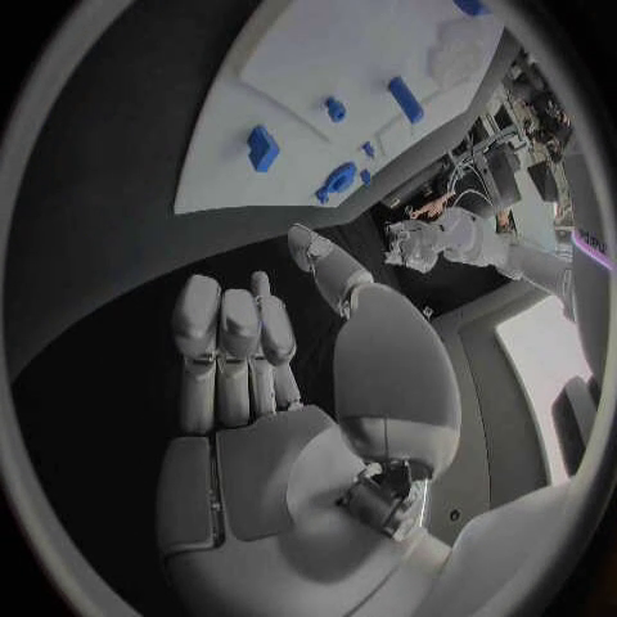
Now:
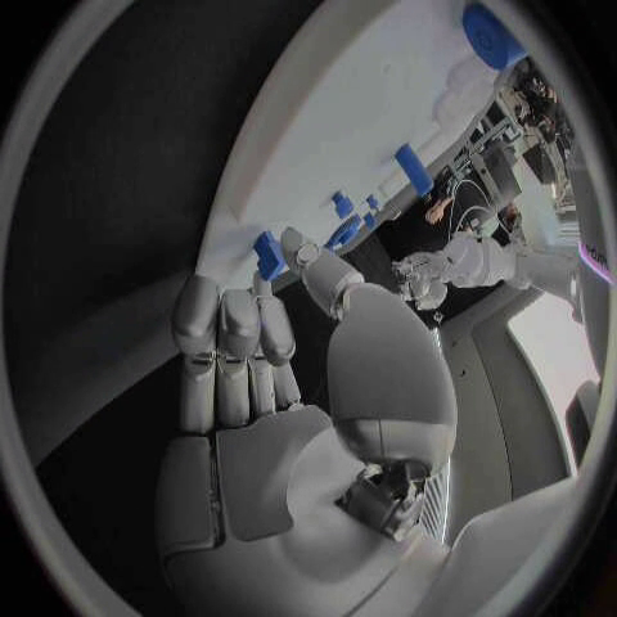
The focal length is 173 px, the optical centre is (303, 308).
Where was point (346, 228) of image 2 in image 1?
[340, 172]
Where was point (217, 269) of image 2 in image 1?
[212, 149]
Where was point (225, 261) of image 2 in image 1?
[220, 143]
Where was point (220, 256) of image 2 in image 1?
[217, 131]
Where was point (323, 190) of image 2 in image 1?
[318, 89]
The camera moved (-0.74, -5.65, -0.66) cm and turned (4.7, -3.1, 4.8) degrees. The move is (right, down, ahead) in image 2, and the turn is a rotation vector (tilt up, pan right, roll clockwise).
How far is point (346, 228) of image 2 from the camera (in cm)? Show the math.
In image 1: (340, 172)
Lens distortion: too large to triangulate
Estimated depth ≈ 25.1 cm
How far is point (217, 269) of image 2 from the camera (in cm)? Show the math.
In image 1: (212, 149)
Lens distortion: too large to triangulate
Estimated depth ≈ 11.3 cm
